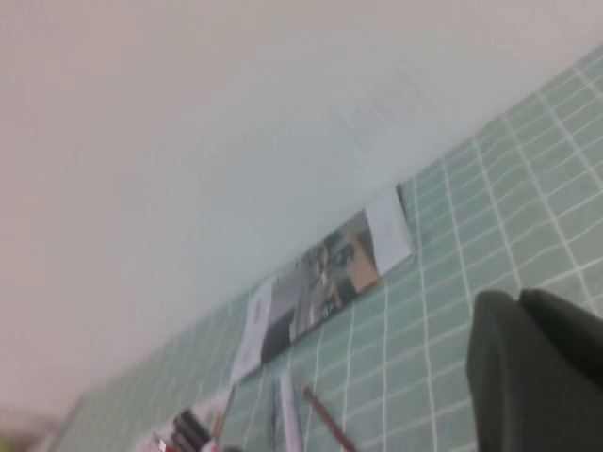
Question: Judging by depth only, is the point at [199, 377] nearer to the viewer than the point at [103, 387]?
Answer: Yes.

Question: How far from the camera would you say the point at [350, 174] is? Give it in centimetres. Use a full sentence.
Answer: Relative to the camera, the point at [350, 174] sits at a depth of 83.6 cm.

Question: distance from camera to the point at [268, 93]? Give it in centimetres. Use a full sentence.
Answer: In camera coordinates, the point at [268, 93] has a depth of 78.0 cm.

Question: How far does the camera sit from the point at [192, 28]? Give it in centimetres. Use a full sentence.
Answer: Looking through the camera, the point at [192, 28] is about 74.2 cm away.

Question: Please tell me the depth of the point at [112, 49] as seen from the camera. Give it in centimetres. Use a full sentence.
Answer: Seen from the camera, the point at [112, 49] lies at a depth of 77.0 cm.

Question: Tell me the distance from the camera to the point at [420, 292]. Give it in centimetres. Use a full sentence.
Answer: Relative to the camera, the point at [420, 292] sits at a depth of 60.5 cm.

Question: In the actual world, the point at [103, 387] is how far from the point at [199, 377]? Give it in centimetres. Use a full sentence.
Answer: The actual distance between the point at [103, 387] and the point at [199, 377] is close to 42.5 cm.

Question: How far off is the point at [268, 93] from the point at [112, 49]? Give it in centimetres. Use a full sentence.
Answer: A string stretched from the point at [112, 49] to the point at [268, 93] would measure 21.5 cm.

